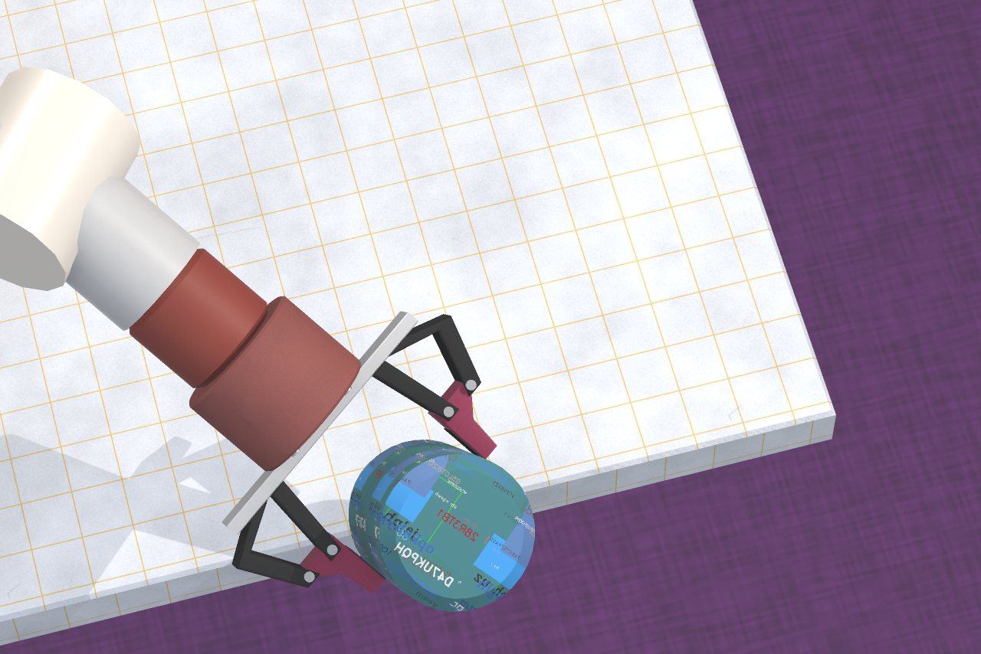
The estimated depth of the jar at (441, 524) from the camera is 1.53 m.
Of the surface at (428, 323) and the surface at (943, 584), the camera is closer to the surface at (428, 323).
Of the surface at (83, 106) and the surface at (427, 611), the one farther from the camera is the surface at (427, 611).
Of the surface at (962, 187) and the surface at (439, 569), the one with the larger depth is the surface at (962, 187).
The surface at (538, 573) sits 2.42 m from the camera.
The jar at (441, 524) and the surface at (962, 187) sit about 1.10 m from each other.
